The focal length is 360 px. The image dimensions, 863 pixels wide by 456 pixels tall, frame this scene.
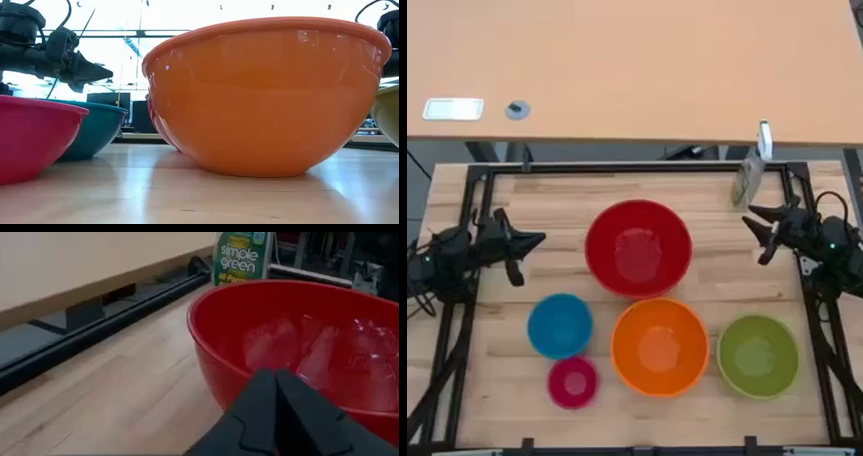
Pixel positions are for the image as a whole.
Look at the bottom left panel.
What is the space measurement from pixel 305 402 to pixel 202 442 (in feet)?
0.096

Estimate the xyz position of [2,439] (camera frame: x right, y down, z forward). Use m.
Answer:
(-0.167, 0.082, 0.333)

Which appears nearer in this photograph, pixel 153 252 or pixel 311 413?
pixel 311 413

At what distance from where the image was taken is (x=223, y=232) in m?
0.617

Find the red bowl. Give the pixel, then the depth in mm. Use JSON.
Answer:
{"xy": [335, 362], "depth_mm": 382}

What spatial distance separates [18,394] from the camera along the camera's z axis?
0.388 metres

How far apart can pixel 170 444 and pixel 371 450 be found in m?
0.289

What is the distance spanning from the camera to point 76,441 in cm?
33.4

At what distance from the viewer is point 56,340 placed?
45.4cm

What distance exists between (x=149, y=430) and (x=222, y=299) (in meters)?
0.146

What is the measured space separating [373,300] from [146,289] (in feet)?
1.372

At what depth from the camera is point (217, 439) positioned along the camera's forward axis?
2.52 inches

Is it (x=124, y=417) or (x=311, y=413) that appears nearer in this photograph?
(x=311, y=413)

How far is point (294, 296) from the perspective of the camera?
1.322 feet

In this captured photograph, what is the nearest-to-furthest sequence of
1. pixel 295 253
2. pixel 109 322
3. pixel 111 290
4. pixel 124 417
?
pixel 124 417
pixel 109 322
pixel 111 290
pixel 295 253

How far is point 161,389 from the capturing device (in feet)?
1.326

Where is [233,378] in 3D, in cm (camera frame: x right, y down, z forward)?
(2.3, 2.3, 23.4)

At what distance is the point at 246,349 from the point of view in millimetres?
382
